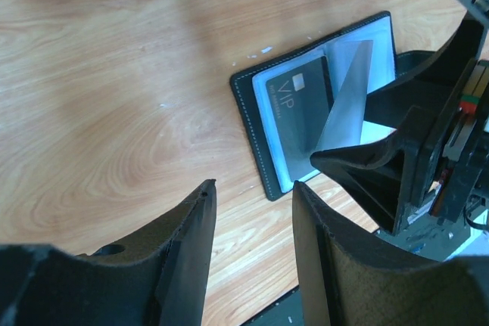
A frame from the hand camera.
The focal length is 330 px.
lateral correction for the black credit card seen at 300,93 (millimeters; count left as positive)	-33
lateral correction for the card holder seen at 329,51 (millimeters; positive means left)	-56
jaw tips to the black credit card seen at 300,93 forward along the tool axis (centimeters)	10.1
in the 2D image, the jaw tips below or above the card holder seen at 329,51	below
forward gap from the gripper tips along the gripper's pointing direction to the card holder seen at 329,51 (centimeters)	13.0
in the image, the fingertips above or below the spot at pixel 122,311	above
